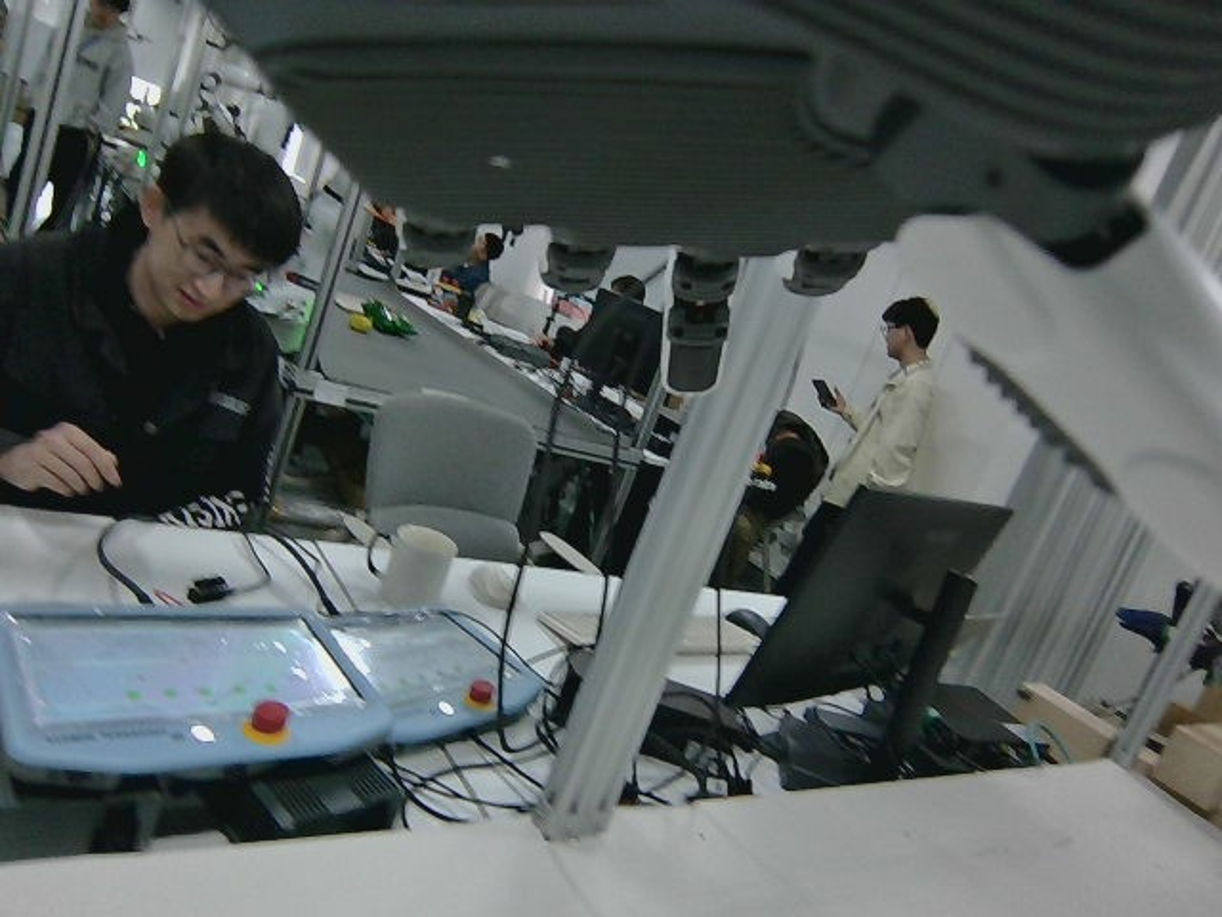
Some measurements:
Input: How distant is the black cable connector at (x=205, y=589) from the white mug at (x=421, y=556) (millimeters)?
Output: About 268 millimeters.
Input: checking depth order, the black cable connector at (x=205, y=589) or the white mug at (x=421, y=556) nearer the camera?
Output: the black cable connector
